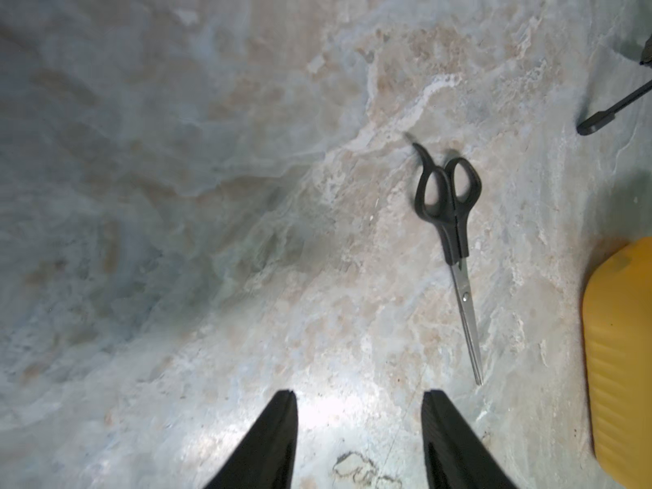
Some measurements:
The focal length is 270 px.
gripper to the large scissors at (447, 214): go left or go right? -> The large scissors at (447, 214)? right.
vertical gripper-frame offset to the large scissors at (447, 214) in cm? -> 2.9 cm up in the tool frame.
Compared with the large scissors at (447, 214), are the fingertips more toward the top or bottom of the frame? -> The fingertips are closer to the bottom edge than the large scissors at (447, 214).
